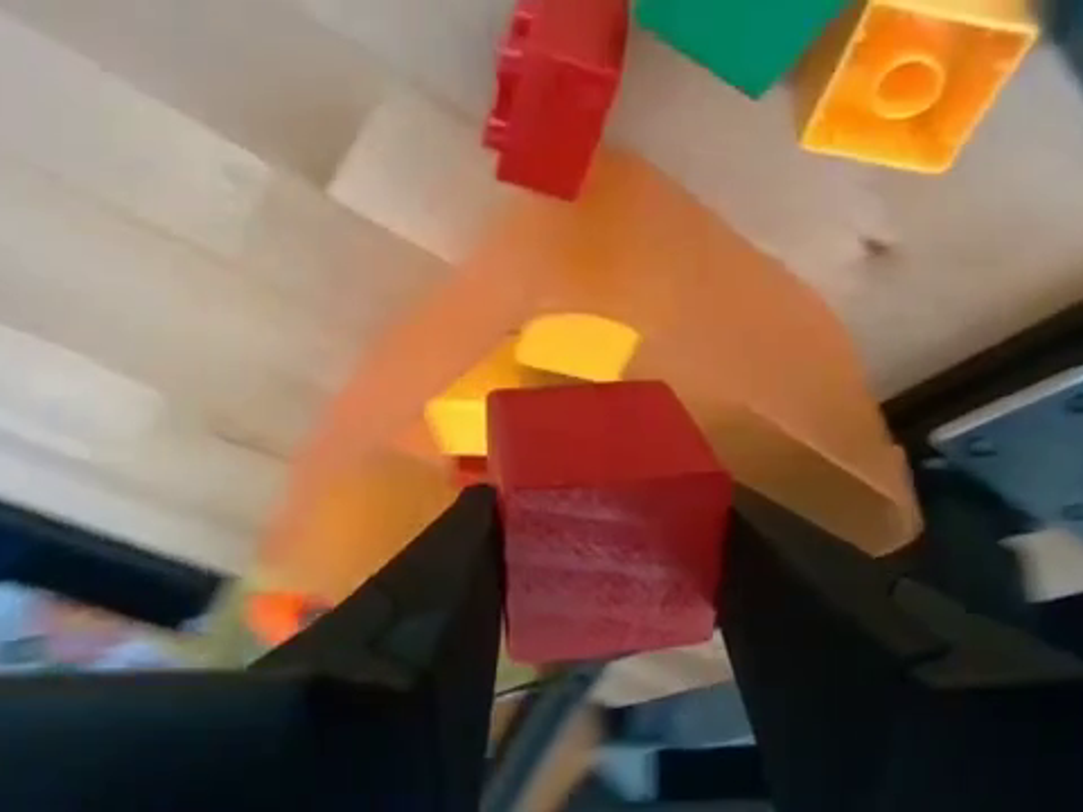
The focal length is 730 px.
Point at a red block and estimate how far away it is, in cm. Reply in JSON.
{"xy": [614, 483], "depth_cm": 9.2}
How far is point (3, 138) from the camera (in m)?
0.210
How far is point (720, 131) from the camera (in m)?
0.180
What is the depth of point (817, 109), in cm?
14.5
